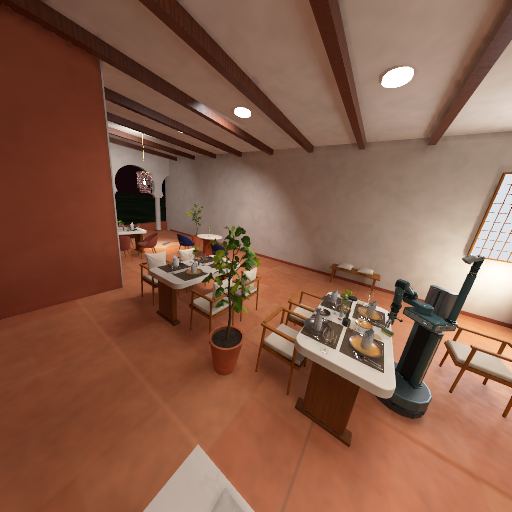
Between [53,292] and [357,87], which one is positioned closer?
[357,87]

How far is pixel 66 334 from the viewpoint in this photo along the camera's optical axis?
7.780ft

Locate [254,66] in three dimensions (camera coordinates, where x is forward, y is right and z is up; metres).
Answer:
(2.481, -0.021, 2.596)

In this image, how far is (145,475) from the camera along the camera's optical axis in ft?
4.141

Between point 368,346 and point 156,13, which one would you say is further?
point 156,13

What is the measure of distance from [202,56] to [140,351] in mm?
3683

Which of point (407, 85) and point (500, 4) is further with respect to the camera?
point (407, 85)

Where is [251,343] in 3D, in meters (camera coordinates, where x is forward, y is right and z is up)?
(2.567, -0.064, -1.241)

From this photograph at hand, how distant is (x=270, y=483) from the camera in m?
1.289

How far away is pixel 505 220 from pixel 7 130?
8025 mm

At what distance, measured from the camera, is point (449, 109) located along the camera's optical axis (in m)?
2.677

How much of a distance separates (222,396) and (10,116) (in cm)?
408.8

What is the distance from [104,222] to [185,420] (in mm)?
3289

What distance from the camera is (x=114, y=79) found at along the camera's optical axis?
312.4cm

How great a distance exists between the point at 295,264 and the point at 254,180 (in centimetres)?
337.3

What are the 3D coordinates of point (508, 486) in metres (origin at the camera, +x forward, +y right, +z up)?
(1.407, 1.962, -1.791)

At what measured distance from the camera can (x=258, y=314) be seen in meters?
3.268

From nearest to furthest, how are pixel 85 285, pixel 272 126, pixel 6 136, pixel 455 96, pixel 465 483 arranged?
pixel 465 483 → pixel 6 136 → pixel 455 96 → pixel 85 285 → pixel 272 126

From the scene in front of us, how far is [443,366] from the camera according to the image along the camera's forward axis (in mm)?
2536

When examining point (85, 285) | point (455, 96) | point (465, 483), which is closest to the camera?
point (465, 483)

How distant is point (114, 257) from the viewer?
135.03 inches

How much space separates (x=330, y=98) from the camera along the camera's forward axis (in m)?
2.990

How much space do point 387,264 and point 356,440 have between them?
4.312 meters
